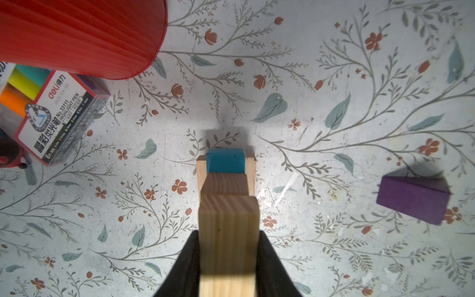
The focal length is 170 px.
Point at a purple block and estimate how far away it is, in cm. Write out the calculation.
Position in the image: (418, 197)
Opposite edges: (408, 215), (418, 177)
Apparent span = √((418 − 408)² + (215 − 177)²) = 39 px
Physical span ≈ 3.4 cm
Depth = focal length × physical span / apparent span = 170 × 3.4 / 39 = 14.8 cm
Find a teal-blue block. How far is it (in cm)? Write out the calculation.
Position in the image: (233, 162)
Opposite edges: (206, 160), (245, 160)
Apparent span = 245 − 206 = 39 px
Physical span ≈ 2.9 cm
Depth = focal length × physical span / apparent span = 170 × 2.9 / 39 = 12.6 cm
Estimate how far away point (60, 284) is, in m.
0.23
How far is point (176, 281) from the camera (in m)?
0.06
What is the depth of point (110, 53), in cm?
11.1
